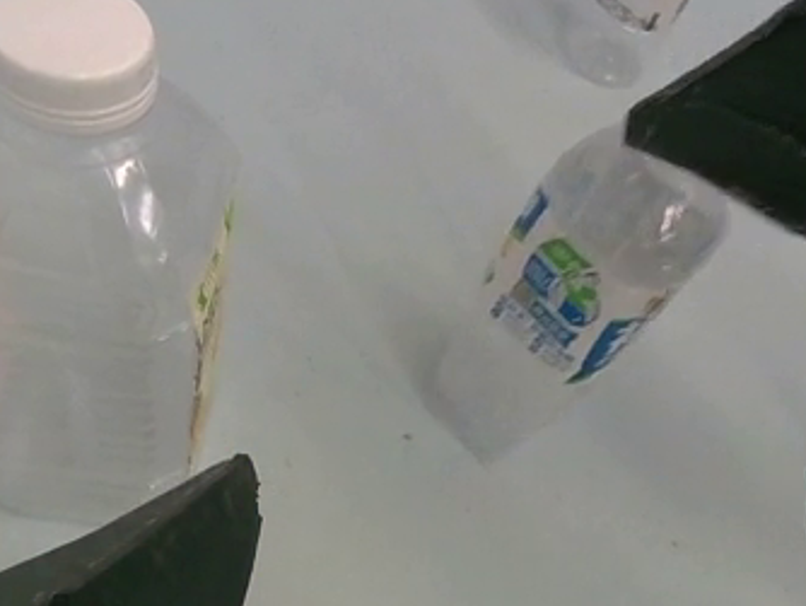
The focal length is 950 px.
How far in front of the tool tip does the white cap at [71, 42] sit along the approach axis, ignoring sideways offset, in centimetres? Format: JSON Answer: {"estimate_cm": 13}
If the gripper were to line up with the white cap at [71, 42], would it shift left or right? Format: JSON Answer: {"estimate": "left"}
